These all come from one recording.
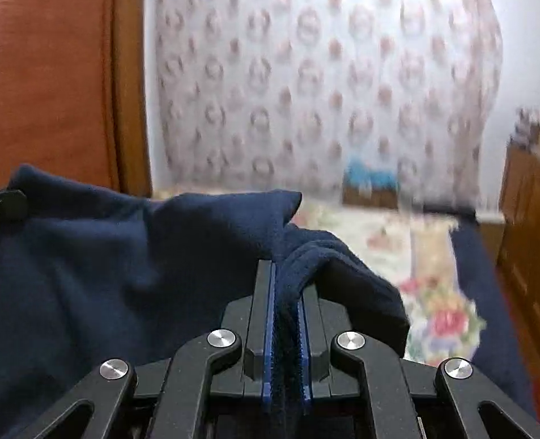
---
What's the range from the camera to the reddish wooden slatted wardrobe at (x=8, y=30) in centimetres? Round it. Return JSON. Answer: {"answer_cm": 79}
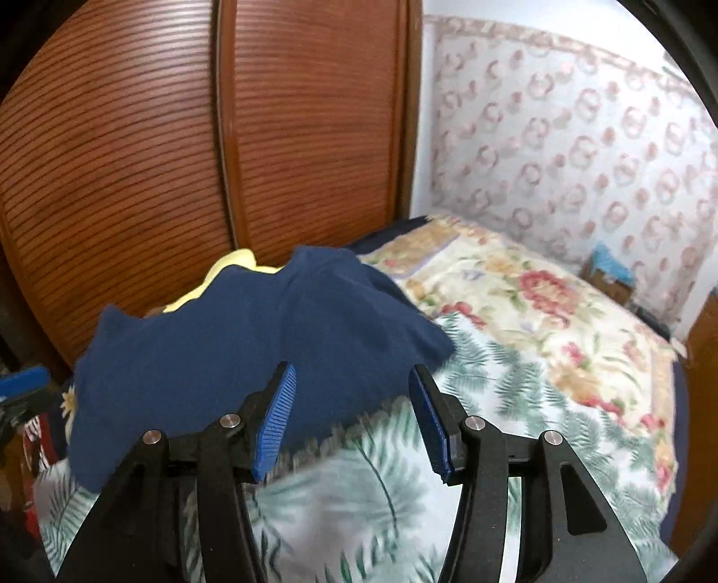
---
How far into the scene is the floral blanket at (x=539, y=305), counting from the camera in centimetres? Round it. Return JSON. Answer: {"answer_cm": 77}
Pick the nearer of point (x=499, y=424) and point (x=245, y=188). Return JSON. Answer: {"answer": "point (x=499, y=424)"}
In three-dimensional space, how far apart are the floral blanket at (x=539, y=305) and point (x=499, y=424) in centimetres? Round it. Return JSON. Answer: {"answer_cm": 54}
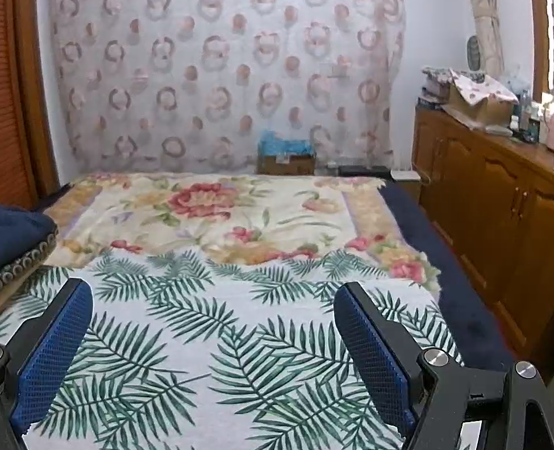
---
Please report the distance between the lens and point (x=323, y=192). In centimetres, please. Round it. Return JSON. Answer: {"answer_cm": 143}
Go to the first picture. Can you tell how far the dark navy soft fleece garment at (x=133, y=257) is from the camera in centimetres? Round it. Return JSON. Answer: {"answer_cm": 16}
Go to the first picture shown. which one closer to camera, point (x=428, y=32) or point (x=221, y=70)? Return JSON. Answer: {"answer": "point (x=428, y=32)"}
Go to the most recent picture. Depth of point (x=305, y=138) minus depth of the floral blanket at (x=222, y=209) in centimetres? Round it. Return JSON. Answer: {"answer_cm": 87}
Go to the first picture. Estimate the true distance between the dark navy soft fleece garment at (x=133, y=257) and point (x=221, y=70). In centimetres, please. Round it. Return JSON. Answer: {"answer_cm": 222}
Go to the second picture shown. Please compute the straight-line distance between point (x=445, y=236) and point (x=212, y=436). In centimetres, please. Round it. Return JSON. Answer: {"answer_cm": 111}
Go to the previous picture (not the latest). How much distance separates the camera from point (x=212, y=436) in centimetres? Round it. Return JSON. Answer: {"answer_cm": 7}
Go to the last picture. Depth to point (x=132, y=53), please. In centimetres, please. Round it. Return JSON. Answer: {"answer_cm": 183}
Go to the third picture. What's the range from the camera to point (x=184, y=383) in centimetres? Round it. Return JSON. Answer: {"answer_cm": 31}
